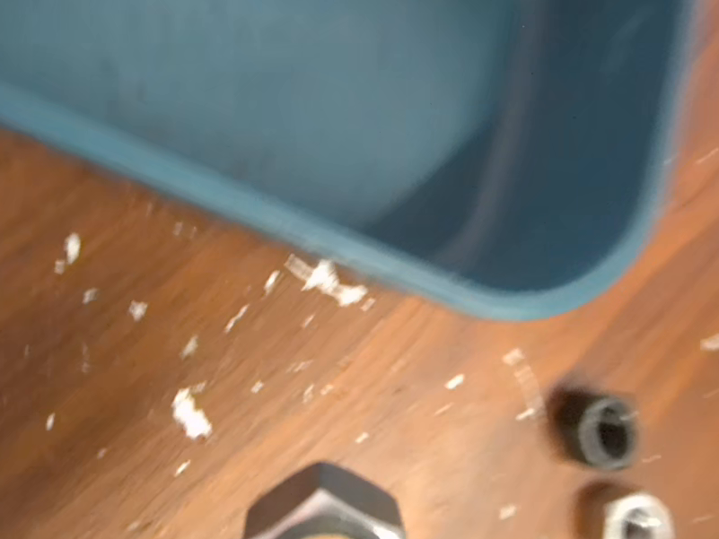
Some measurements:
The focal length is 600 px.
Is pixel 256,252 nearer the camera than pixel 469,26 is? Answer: yep
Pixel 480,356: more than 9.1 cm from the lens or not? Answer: yep
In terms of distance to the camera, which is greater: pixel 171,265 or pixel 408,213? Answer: pixel 408,213
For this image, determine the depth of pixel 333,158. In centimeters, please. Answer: 20.3
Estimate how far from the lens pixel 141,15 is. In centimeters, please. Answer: 18.3
